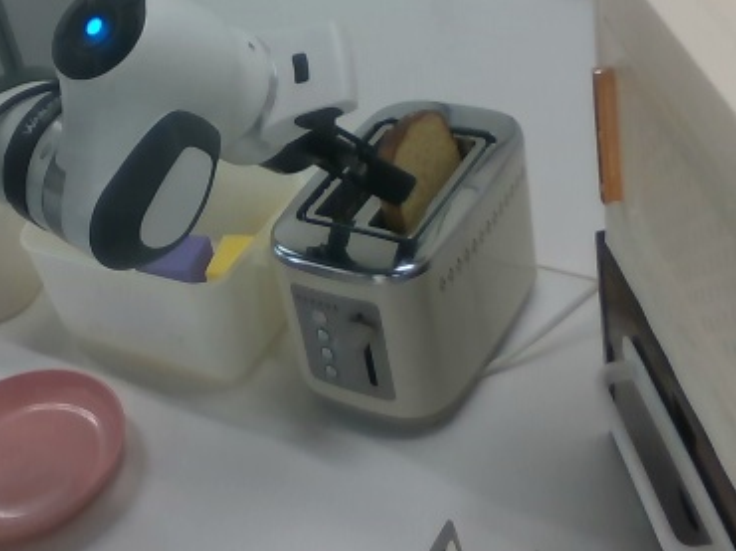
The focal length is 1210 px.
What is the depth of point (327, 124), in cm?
88.3
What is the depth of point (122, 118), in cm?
73.2
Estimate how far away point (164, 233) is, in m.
0.767
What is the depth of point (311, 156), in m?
0.884
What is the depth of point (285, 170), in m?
0.892
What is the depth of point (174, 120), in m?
0.748
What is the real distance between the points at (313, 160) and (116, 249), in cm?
19.8
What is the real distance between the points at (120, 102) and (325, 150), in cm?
21.5
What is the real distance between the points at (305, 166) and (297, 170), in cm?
0.7
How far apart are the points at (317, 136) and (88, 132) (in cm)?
20.6
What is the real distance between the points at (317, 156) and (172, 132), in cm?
17.6
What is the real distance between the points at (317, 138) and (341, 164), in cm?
4.3
